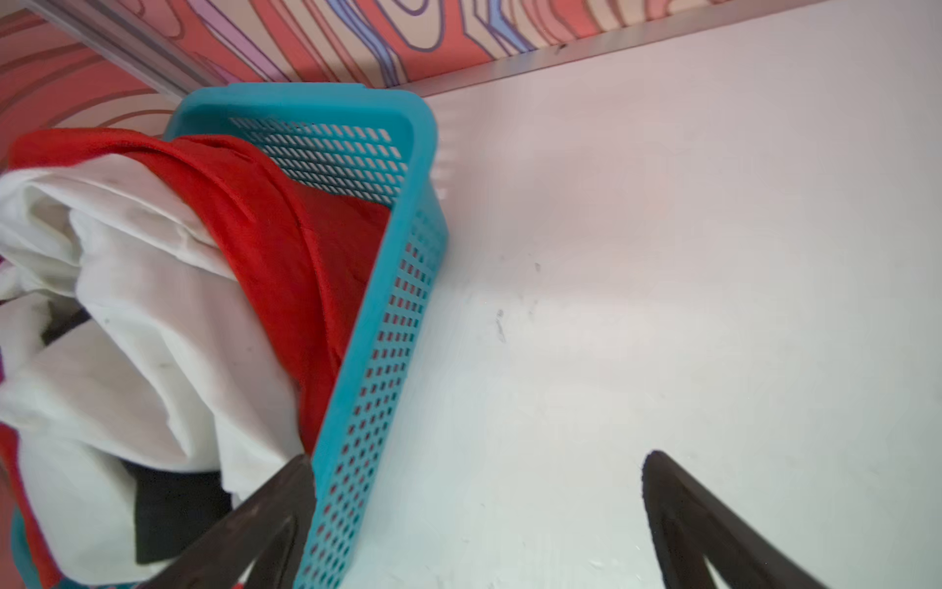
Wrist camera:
Give the two-axis move, ignoring depth, that centers the gripper on the white t-shirt located at (128,332). Measure in inches. Count right and up as positive.

-6.2, 0.2

How far does the TCP still need to travel forward to reach the level of the red t-shirt located at (275,244)? Measure in inches.

4.6

How far must I push the gripper forward so the fingertips line up with the white t-shirt located at (128,332)? Measure in inches.

2.6

How far sideways must you move the gripper to be aligned with the red t-shirt located at (275,244)? Measure in inches. Use signs: + is right.

-4.3

